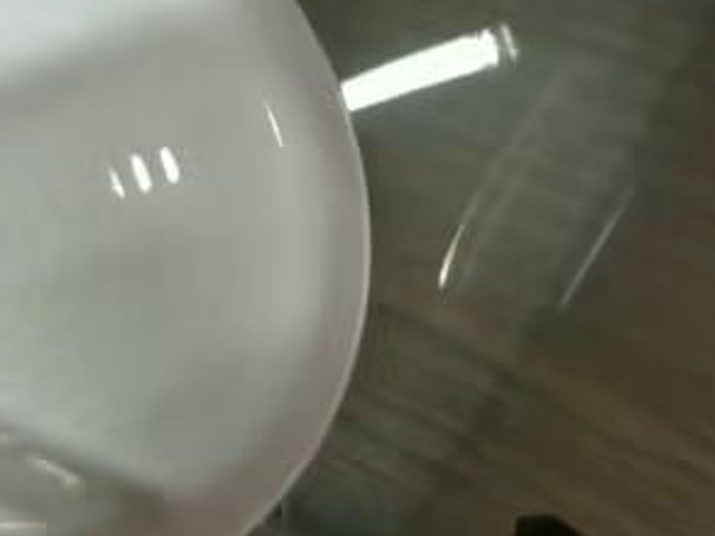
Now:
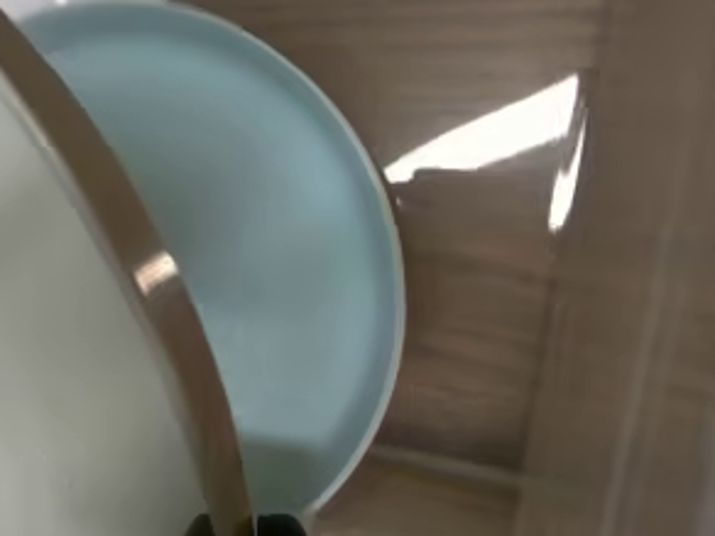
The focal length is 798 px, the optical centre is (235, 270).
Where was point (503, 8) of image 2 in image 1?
[586, 43]
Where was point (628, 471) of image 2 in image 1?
out of view
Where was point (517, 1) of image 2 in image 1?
[606, 40]
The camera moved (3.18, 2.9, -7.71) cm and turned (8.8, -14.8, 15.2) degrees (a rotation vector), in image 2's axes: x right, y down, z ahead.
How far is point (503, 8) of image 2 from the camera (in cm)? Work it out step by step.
In image 1: (586, 43)
Lens distortion: small
Without the rotation = (586, 43) rotated by (-8.8, 14.8, -15.2) degrees = (776, 25)
Disparity in x = 776 - 503 = 273 px
Pixels from centre = 776 - 235 = 541 px
Depth = (focal length * move right - pixels from centre * move ahead) / disparity = (798 * 3.18 - 541 * (-7.71)) / 273 = (2537.64 - (-4171.11)) / 273 = 6708.75 / 273 = 24.6 cm
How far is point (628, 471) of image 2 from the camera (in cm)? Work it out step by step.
In image 1: out of view, so can't triangulate
Estimated depth: about 24.7 cm
